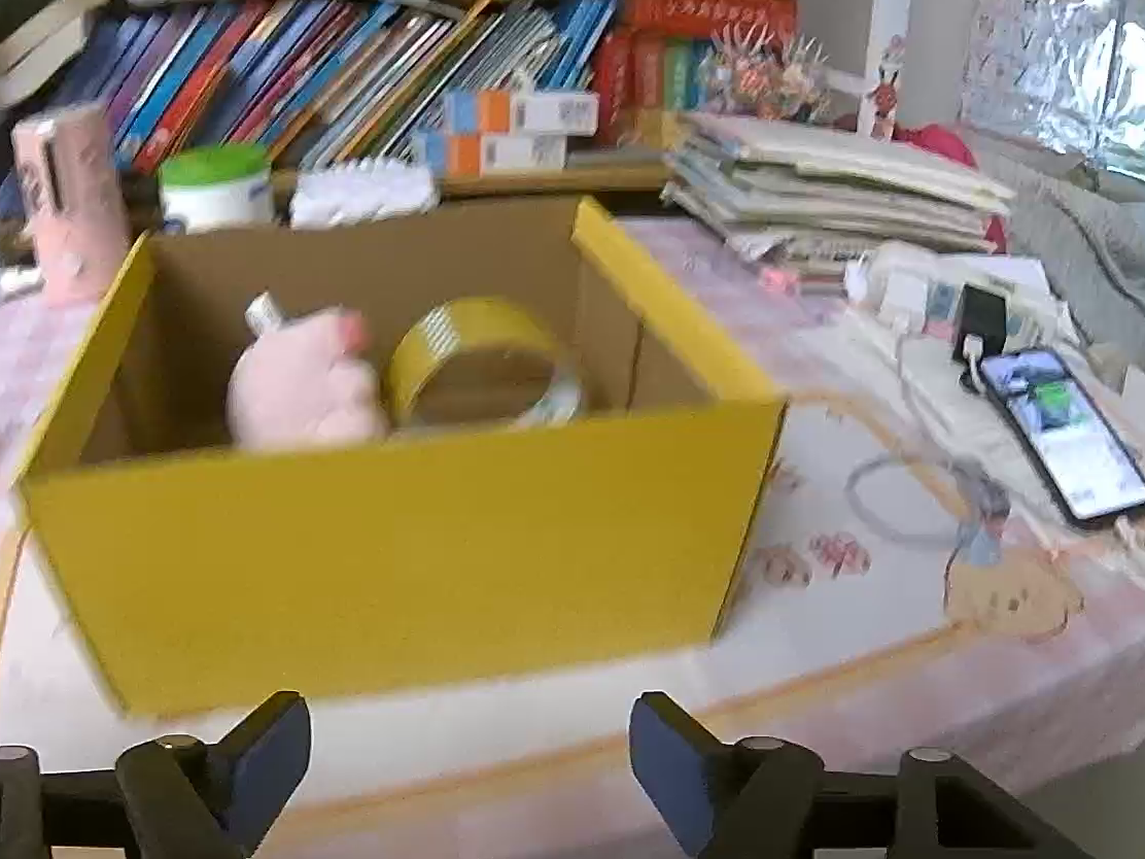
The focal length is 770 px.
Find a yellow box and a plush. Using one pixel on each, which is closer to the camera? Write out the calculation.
Yellow box: at (215, 576), depth ≈ 24.0 cm
Plush: at (301, 389), depth ≈ 34.6 cm
Comparison: 24.0 < 34.6
Closer: yellow box
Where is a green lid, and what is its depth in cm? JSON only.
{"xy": [227, 162], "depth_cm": 56.3}
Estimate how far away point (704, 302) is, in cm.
58.3
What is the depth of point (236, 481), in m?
0.22
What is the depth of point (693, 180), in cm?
64.4
